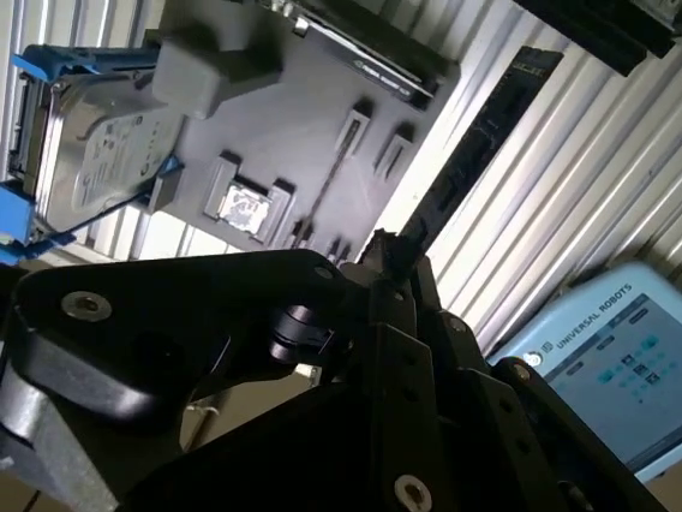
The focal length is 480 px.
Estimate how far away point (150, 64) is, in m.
0.287
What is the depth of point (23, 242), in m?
0.255
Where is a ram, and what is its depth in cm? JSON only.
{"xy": [471, 147], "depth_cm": 14.0}
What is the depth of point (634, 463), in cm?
48.2
